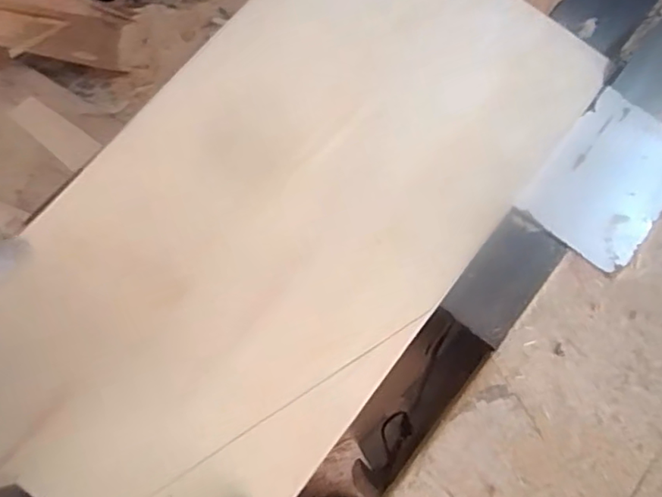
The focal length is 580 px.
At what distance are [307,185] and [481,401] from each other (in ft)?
0.800

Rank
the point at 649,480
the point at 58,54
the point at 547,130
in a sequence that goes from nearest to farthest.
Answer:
the point at 649,480
the point at 547,130
the point at 58,54

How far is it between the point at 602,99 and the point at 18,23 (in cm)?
137.4

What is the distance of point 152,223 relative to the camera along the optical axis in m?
0.510

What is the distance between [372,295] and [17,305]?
0.936 ft

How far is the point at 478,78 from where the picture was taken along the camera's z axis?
55.1cm

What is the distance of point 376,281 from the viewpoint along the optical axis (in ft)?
1.623

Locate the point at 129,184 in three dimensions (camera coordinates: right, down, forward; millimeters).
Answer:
(-176, -56, 516)

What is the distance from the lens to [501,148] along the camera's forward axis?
53.8 cm

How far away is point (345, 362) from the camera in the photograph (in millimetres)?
482

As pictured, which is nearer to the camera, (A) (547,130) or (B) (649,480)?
(B) (649,480)

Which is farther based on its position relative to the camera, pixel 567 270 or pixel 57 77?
pixel 57 77

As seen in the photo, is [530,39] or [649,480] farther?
[530,39]

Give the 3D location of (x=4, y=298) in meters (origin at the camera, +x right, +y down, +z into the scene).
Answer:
(-0.258, 0.040, 0.469)

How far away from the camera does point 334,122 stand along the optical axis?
1.759 ft

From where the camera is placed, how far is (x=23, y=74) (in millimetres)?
1477

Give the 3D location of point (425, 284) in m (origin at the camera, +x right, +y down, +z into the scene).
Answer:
(0.081, 0.031, 0.495)

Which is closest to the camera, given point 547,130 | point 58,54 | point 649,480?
point 649,480

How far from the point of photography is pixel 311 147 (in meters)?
0.532

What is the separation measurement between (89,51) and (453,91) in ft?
4.014

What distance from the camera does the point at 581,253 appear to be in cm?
52.5

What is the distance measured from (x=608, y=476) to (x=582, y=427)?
1.72 inches

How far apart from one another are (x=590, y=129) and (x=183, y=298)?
0.410 meters
